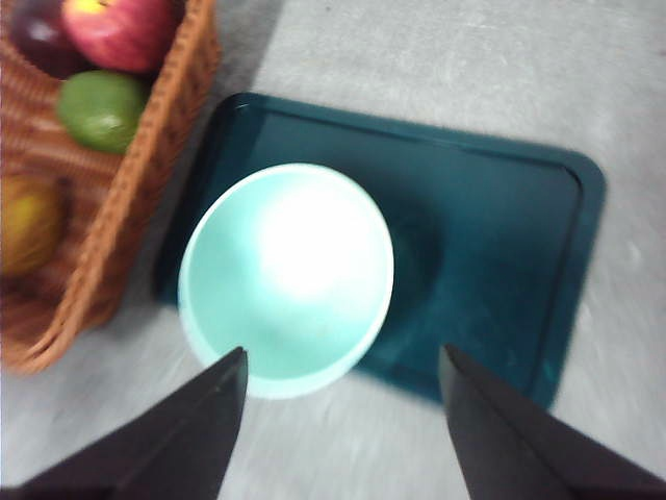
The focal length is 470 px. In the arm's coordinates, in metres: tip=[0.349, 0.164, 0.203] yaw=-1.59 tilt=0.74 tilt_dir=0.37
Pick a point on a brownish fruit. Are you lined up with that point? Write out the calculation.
Brownish fruit: at (26, 222)
Going straight down, the gripper lands at: (432, 380)
Offset right in the picture ≈ -0.251 m
Offset up in the picture ≈ 0.099 m
Picture right, in the arm's axes = (cos(yaw), sin(yaw)) = (cos(-1.59), sin(-1.59)) = (-0.019, -1.000)
Picture up, in the arm's axes = (-sin(yaw), cos(yaw)) = (1.000, -0.019)
Move = offset right × picture right + offset up × picture up = -0.251 × (-0.019, -1.000) + 0.099 × (1.000, -0.019) = (0.104, 0.249) m
New position = tip + move = (0.349, 0.164) + (0.104, 0.249) = (0.453, 0.413) m
Length of the move = √(0.104² + 0.249²) = 0.270 m
Lined up (within 0.02 m)? 0.270 ≥ 0.02, so no
